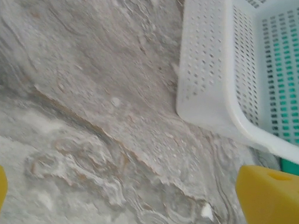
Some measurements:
How far forward must the end effector still travel before its fingertips draw level with the white basket located at (209, 67)?
A. 0.569 meters
B. 0.292 meters
C. 0.149 meters
D. 1.109 meters
Answer: C
The gripper must shift which way to line up with the white basket located at (209, 67), left or right?
A. right
B. left
Answer: A
